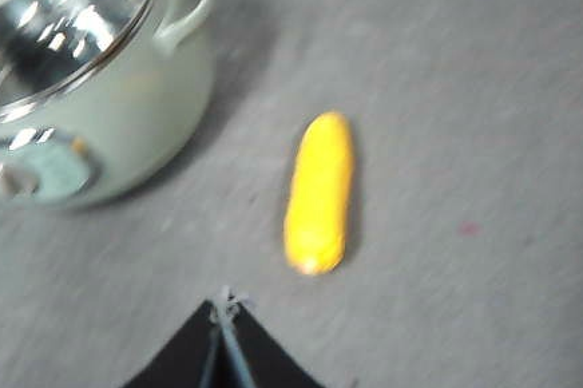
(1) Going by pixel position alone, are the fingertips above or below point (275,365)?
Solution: In the image, the fingertips are above point (275,365).
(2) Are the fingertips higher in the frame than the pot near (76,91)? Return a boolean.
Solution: False.
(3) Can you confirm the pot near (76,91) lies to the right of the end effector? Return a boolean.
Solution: false
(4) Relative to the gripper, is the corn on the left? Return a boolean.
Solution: false
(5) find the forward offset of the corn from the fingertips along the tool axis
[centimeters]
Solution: It's 27.7 centimeters.
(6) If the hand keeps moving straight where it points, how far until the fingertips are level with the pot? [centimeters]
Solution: 29.2 centimeters along the approach axis.
